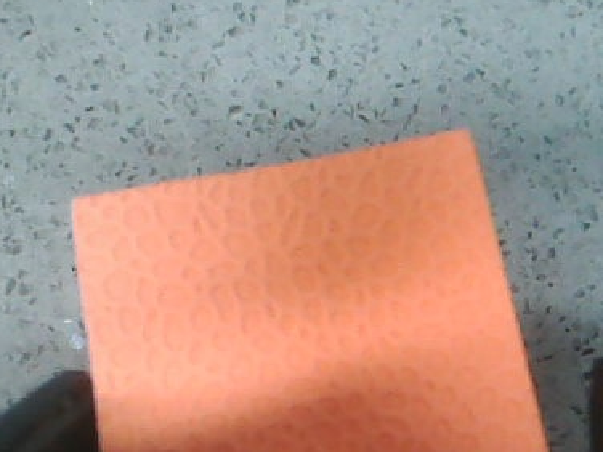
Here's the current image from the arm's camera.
the spot at pixel 396,396 observed depth (cm): 10.8
lens-to-spot at pixel 137,332 distance (cm): 11.0
measured depth of the spot at pixel 183,439 (cm): 10.7
the spot at pixel 207,87 or the spot at pixel 315,372 nearer camera: spot at pixel 315,372
